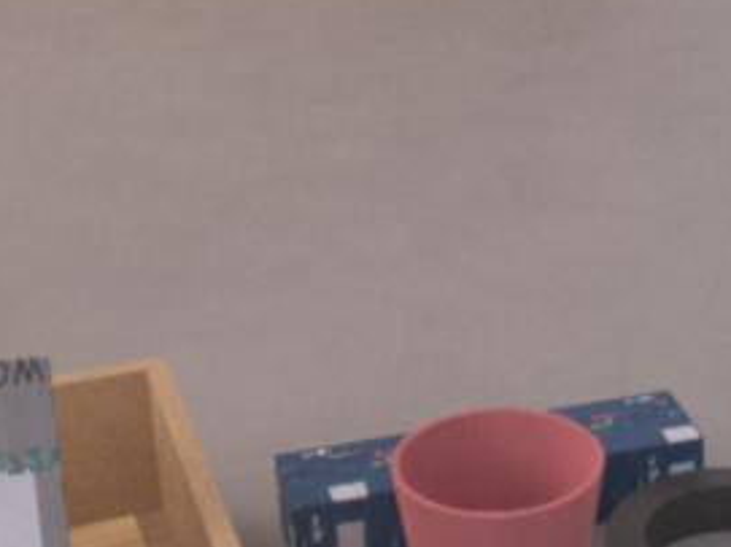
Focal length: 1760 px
distance camera to the spot at pixel x=182, y=383 (centimetres): 93.6
the spot at pixel x=624, y=435 depth estimate (centimetres): 78.3
the spot at pixel x=378, y=214 distance from viewpoint (centimetres): 112.8
depth reading for the spot at pixel x=554, y=397 (centimetres): 89.6
